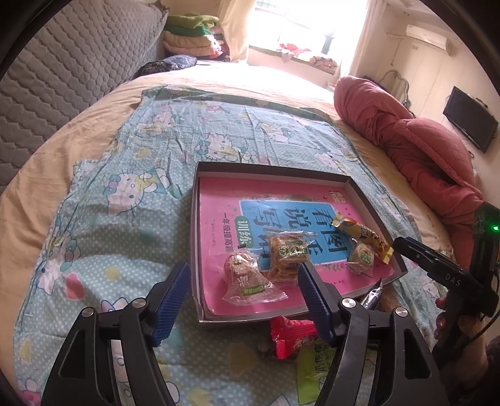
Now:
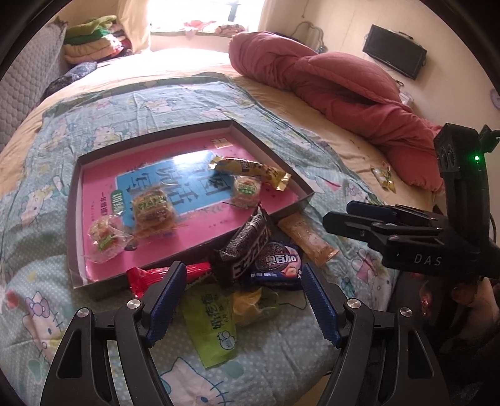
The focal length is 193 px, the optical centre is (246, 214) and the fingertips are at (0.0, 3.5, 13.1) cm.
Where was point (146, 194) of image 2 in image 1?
[287, 239]
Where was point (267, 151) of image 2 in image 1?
[376, 220]
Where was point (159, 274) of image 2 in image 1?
[307, 328]
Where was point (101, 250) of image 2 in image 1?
[247, 292]
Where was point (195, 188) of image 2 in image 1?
[320, 241]
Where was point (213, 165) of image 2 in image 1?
[336, 223]
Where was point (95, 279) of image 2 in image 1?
[220, 314]
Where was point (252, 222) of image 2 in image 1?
[375, 293]
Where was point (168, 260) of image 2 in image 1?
[310, 314]
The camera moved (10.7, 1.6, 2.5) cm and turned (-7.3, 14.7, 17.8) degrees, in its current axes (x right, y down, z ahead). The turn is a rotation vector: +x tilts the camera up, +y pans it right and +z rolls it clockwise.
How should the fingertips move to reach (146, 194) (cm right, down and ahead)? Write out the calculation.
In image 1: (287, 239)
Lens distortion: too large to triangulate
Estimated depth ≈ 19.9 cm
Right of the camera ≈ -11.3 cm
Down from the camera ≈ -2.3 cm
Offset = (right, down, depth) - fingertips = (-11.3, -2.3, 19.9) - (0.0, 3.5, 13.1) = (-11.3, -5.8, 6.8) cm
If I closed now, would that point be between the fingertips? no
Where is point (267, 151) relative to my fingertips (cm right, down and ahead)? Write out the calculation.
In image 1: (376, 220)
Lens distortion: too large to triangulate
Estimated depth ≈ 30.6 cm
Right of the camera ≈ 3.4 cm
Down from the camera ≈ -10.3 cm
Offset = (right, down, depth) - fingertips = (3.4, -10.3, 30.6) - (0.0, 3.5, 13.1) = (3.4, -13.8, 17.5) cm
If I closed now, would that point be between the fingertips? no
